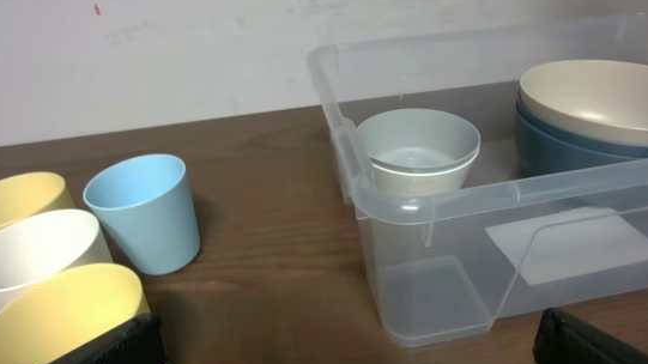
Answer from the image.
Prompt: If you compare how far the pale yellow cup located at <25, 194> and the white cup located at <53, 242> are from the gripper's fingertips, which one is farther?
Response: the pale yellow cup

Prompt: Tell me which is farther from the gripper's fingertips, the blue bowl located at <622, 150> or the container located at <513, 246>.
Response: the blue bowl

